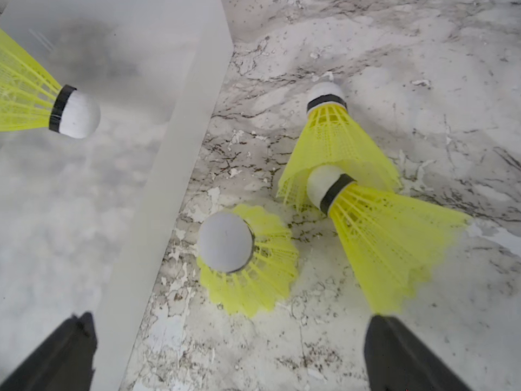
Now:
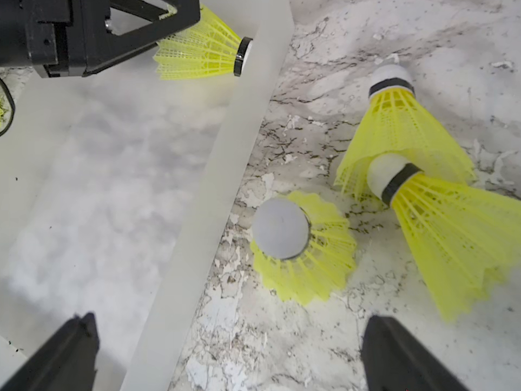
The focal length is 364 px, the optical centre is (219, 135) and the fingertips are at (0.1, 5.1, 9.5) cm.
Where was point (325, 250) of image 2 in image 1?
[269, 261]
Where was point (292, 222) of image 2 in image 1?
[237, 235]
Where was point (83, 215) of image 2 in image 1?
[19, 238]
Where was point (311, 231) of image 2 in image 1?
[255, 243]
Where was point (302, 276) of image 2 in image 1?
[247, 288]
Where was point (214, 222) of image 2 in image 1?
[157, 238]
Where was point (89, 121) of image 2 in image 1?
[25, 138]
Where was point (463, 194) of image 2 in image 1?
[391, 201]
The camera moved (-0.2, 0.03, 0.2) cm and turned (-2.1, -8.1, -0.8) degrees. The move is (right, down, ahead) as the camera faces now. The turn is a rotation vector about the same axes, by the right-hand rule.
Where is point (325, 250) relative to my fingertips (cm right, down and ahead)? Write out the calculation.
In image 1: (269, 261)
Lens distortion: small
Without the rotation = (269, 261) rotated by (2.1, 8.1, 0.8) degrees = (320, 251)
Shift in x = 320 − 325 = -5 px, too small to triangulate
Estimated depth ≈ 18.9 cm
Right of the camera ≈ 5.5 cm
Down from the camera ≈ 5.6 cm
Offset = (right, down, depth) − fingertips = (5.5, 5.6, 18.9) − (0.1, 5.1, 9.5) = (5.4, 0.5, 9.4) cm
Is that point where the fingertips would close? no
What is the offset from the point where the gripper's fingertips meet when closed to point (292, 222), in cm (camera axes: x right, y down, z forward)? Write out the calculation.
In image 1: (237, 235)
Lens distortion: small
Without the rotation = (237, 235) rotated by (2.1, 8.1, 0.8) degrees = (288, 223)
Shift in x = 288 − 292 = -4 px, too small to triangulate
Estimated depth ≈ 16.5 cm
Right of the camera ≈ 3.3 cm
Down from the camera ≈ 3.7 cm
Offset = (right, down, depth) − fingertips = (3.3, 3.7, 16.5) − (0.1, 5.1, 9.5) = (3.2, -1.4, 7.0) cm
Is that point where the fingertips would close? no
